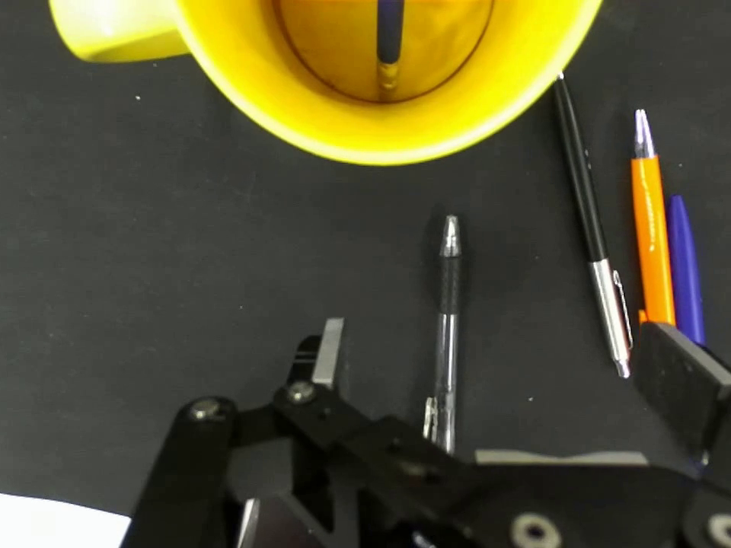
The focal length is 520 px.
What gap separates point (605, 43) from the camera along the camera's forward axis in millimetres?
180

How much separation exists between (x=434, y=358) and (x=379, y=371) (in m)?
0.025

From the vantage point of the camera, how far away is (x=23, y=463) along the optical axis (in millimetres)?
263

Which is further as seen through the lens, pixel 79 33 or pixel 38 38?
pixel 38 38

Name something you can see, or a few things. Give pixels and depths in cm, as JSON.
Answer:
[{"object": "orange pen", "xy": [651, 228], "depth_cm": 19.6}, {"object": "blue pen", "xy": [684, 267], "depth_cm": 20.0}, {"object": "dark pen", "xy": [390, 30], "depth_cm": 14.9}, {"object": "black-and-silver pen", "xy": [582, 189], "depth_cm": 19.3}, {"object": "dark grip", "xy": [448, 288], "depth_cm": 21.3}]

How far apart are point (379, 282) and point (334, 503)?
0.127m

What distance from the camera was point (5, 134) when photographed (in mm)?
202

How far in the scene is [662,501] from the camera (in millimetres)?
78

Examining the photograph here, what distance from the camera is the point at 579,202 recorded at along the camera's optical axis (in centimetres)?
19.6

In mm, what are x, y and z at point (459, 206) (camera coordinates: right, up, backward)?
(37, 27, -204)

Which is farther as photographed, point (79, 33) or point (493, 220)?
point (493, 220)

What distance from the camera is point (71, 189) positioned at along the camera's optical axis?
0.685 ft

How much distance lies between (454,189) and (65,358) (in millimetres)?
186

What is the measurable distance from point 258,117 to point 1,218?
16.9cm

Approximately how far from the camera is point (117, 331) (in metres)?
0.232

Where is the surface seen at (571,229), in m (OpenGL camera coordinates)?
(0.083, 0.018, -0.206)

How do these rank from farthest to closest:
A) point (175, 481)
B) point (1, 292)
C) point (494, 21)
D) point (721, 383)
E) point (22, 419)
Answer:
point (22, 419) > point (1, 292) > point (494, 21) > point (721, 383) > point (175, 481)

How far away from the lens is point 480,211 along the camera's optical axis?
204mm
